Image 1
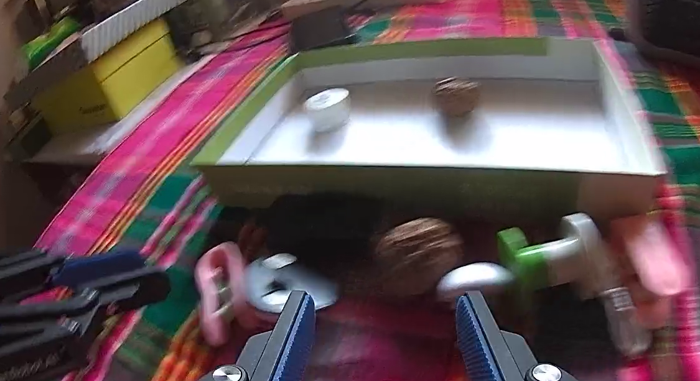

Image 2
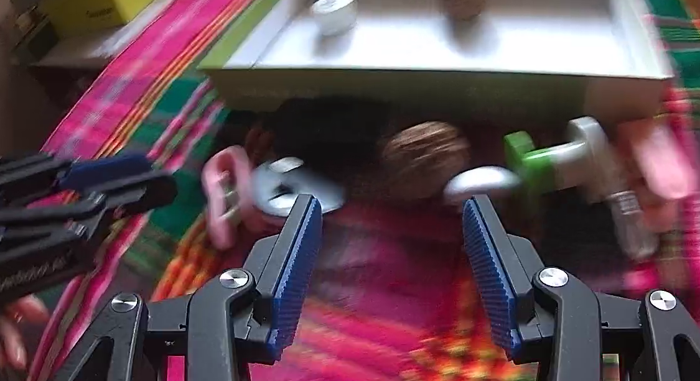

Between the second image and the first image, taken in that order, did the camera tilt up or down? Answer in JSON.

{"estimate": "up"}

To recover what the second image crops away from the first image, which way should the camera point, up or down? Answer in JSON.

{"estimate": "up"}

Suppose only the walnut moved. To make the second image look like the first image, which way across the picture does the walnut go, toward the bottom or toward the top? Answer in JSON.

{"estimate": "toward the bottom"}

